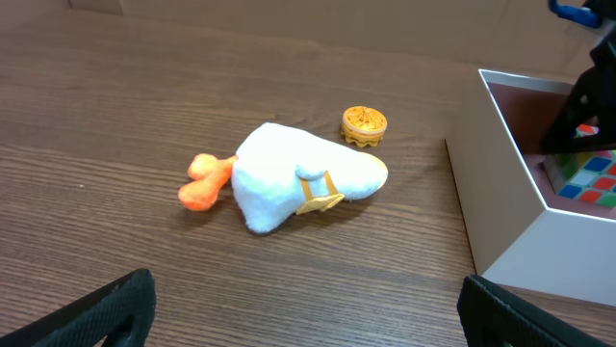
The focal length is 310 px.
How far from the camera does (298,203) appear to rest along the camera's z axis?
0.247 m

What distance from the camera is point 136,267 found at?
9.26 inches

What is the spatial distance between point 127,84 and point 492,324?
0.474m

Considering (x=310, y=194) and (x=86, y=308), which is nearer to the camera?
(x=86, y=308)

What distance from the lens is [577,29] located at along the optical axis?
1.638ft

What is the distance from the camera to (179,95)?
407 millimetres

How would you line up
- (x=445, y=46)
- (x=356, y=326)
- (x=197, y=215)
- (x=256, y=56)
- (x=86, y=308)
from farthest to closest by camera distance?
(x=445, y=46), (x=256, y=56), (x=197, y=215), (x=356, y=326), (x=86, y=308)

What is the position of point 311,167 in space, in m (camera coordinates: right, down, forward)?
(0.001, -0.005, 0.227)

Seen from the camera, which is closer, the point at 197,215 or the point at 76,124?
the point at 197,215

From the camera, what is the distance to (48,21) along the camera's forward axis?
21.31 inches

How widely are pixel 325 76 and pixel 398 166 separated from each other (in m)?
0.205

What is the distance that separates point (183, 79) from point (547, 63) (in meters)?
0.605

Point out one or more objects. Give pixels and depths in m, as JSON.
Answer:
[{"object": "box", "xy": [525, 222], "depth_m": 0.200}]

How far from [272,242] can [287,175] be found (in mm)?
64

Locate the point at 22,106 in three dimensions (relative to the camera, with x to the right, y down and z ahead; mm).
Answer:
(-339, -80, 365)

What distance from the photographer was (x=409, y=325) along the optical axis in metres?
0.221

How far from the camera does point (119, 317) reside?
0.256ft

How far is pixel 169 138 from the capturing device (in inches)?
13.60
